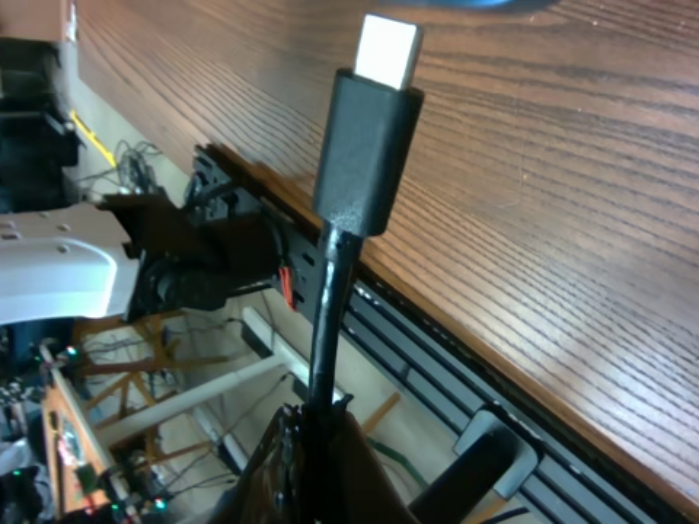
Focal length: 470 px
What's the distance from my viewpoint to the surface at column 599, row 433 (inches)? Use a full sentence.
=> The camera sees the surface at column 599, row 433 at a depth of 11.3 in.
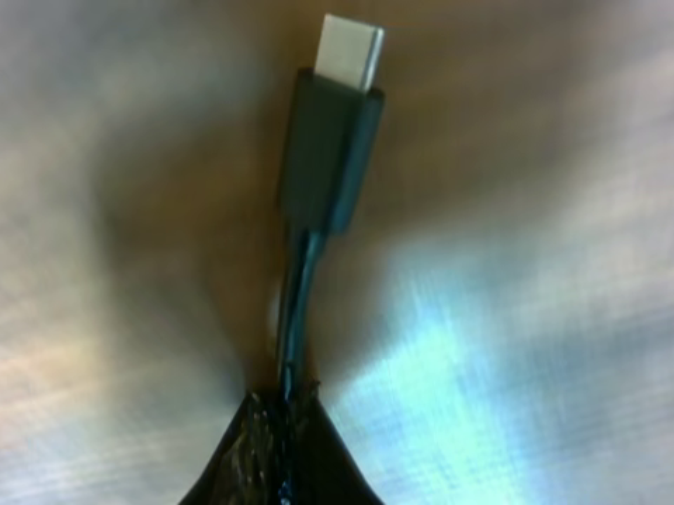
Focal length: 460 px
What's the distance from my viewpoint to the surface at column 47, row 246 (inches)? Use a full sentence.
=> The camera sees the surface at column 47, row 246 at a depth of 3.0 in.
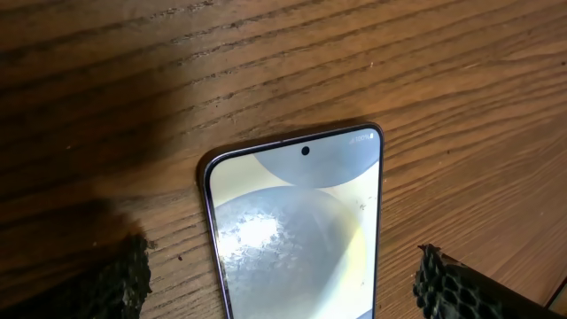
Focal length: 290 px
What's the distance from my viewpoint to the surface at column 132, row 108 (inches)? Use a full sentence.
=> The camera sees the surface at column 132, row 108 at a depth of 3.3 in.
